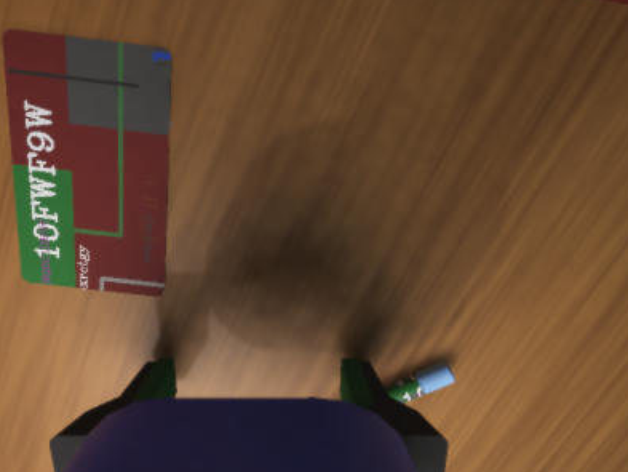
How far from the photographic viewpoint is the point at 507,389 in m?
0.162

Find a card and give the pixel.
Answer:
(90,160)

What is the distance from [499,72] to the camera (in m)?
0.134

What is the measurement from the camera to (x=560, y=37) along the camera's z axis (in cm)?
13.3

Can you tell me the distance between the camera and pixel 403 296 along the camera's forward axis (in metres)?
0.150

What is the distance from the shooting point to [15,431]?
15.2 centimetres

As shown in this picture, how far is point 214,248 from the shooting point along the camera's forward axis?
140 millimetres

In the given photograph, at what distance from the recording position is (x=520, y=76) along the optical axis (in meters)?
0.135

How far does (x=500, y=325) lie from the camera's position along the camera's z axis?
0.155 metres
